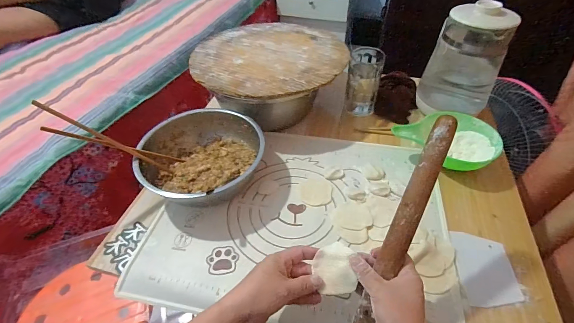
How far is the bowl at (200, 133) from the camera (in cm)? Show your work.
Endpoints: (132, 159), (261, 159)
Actual span: about 25.1 cm
Apparent span = 261 - 132 = 129 px
Focal length: about 300 px
Depth = focal length * actual span / apparent span = 300 * 25.1 / 129 = 58.4 cm
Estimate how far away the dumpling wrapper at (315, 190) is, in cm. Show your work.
Endpoints: (299, 190), (332, 190)
Actual span: about 6.2 cm
Apparent span = 332 - 299 = 33 px
Depth = focal length * actual span / apparent span = 300 * 6.2 / 33 = 56.4 cm
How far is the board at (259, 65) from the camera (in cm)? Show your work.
Endpoints: (189, 60), (349, 60)
Actual span: about 37.4 cm
Apparent span = 349 - 189 = 160 px
Depth = focal length * actual span / apparent span = 300 * 37.4 / 160 = 70.1 cm
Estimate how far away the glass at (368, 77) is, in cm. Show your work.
Endpoints: (370, 46), (359, 116)
Actual span: about 16.3 cm
Apparent span = sqrt((370 - 359)^2 + (116 - 46)^2) = 71 px
Depth = focal length * actual span / apparent span = 300 * 16.3 / 71 = 68.9 cm
